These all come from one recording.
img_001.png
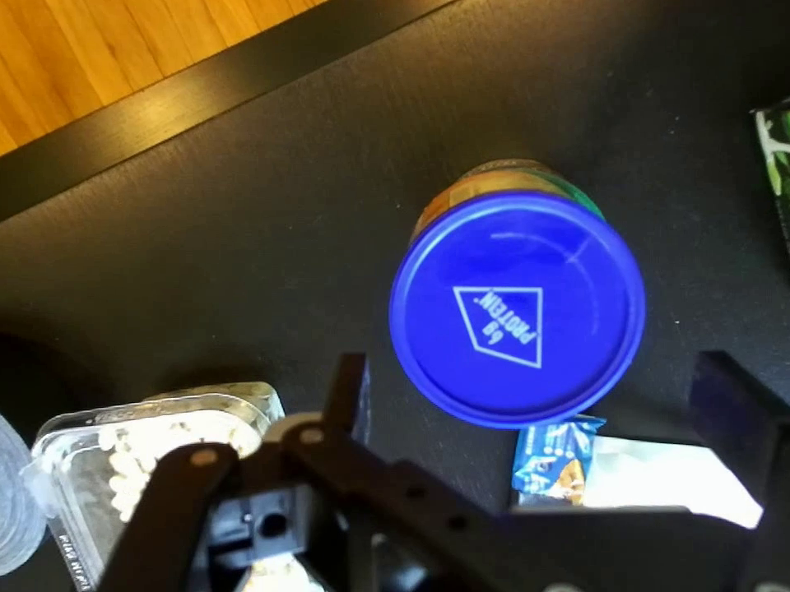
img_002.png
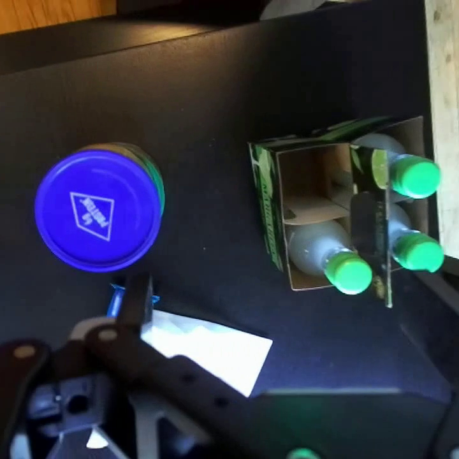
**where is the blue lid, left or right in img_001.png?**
right

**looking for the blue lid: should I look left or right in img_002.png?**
left

